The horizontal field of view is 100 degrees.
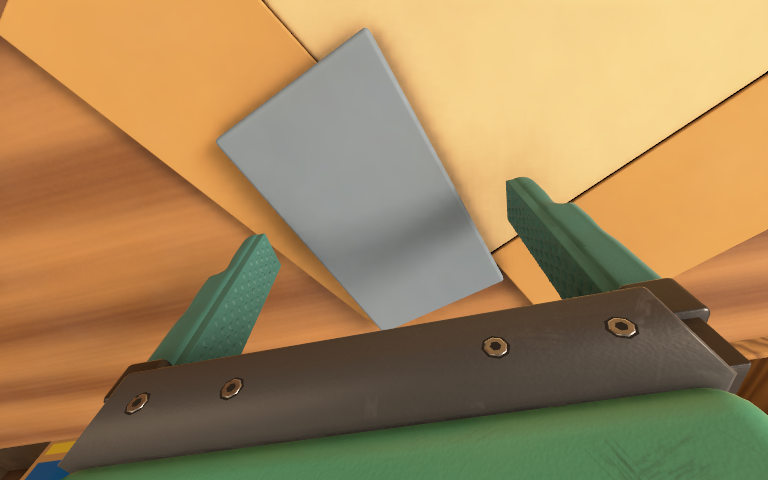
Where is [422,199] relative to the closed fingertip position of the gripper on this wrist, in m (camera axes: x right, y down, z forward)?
(0.018, -0.013, 0.003)

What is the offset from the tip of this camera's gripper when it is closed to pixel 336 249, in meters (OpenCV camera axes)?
(-0.025, 0.011, 0.018)

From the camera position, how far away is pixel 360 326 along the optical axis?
0.713 feet

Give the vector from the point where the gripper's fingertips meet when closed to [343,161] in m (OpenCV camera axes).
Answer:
(-0.018, -0.029, -0.007)

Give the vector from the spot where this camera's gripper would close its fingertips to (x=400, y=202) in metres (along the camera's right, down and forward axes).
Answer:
(0.008, -0.011, 0.004)

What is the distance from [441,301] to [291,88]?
0.133m

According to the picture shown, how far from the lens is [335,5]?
0.406 feet

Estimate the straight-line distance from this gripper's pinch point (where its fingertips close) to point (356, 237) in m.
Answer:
0.021

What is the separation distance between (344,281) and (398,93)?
0.100m

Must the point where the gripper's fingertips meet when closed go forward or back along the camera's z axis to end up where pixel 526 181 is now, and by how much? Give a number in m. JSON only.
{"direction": "back", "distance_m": 0.019}

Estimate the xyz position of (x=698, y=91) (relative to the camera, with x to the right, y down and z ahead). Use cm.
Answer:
(13.4, -6.3, 14.0)

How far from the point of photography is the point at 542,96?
0.141m

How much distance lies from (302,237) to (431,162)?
0.243 feet

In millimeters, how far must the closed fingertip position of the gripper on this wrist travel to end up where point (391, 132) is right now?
42

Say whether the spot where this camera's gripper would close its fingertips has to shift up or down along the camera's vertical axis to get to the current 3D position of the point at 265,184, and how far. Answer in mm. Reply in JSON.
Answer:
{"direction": "up", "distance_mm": 19}

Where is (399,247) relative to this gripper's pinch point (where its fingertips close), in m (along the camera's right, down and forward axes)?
(0.008, 0.010, 0.017)

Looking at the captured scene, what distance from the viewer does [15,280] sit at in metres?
0.197

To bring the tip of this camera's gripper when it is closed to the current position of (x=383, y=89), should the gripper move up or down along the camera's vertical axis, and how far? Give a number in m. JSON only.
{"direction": "up", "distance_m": 0.054}

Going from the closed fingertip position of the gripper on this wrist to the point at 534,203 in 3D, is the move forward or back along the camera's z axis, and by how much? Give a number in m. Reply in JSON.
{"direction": "back", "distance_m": 0.034}

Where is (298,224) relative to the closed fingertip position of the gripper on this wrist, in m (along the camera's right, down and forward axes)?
(-0.043, -0.001, 0.010)
